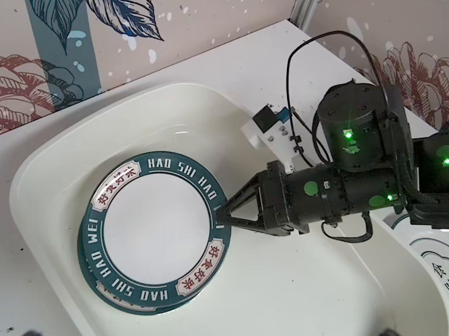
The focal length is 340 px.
> If a hand at the photo's centre retreats from the HAO SHI HAO WEI plate seen at (155,244), does it go left or right?
right
> Taking max over x of the image's centre point and the HAO SHI HAO WEI plate seen at (155,244), which would be picked, the object or the centre?
the centre
